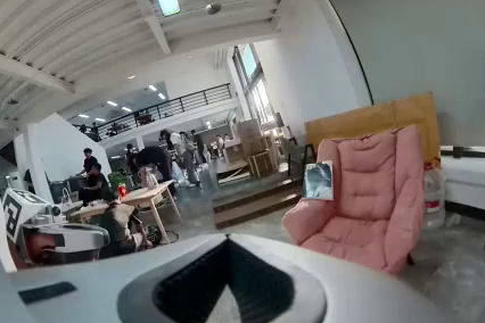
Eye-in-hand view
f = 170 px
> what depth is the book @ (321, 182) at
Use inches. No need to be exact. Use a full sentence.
The book @ (321, 182) sits 37 in from the camera.
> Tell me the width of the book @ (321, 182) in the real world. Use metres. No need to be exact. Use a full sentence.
The breadth of the book @ (321, 182) is about 0.17 m.
